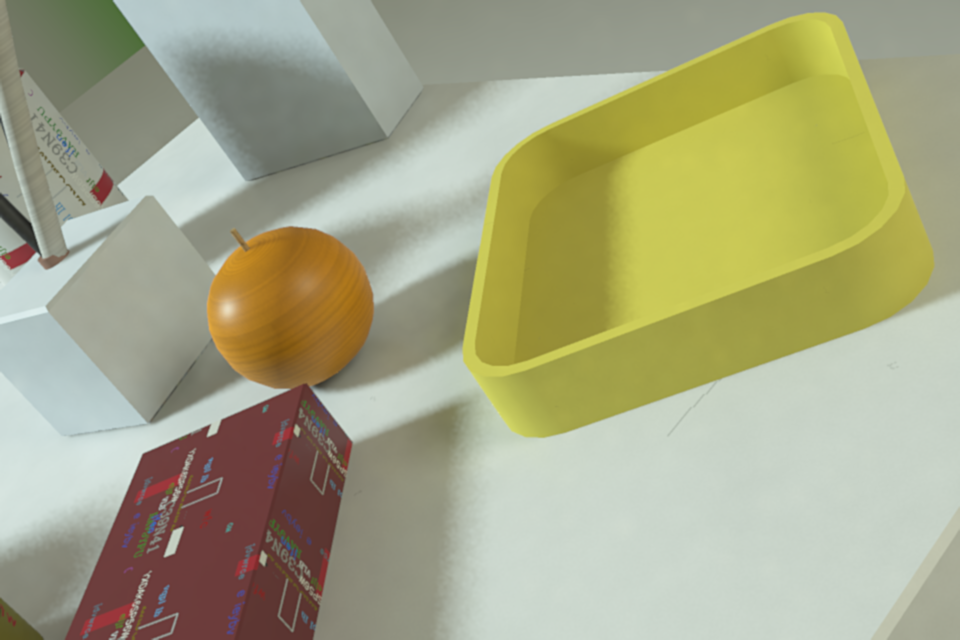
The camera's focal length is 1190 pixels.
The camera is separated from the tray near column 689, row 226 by 17.1 in.
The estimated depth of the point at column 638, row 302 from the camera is 16.3 in.
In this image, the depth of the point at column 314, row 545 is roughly 15.3 in.
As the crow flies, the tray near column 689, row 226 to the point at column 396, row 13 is 123.4 in.
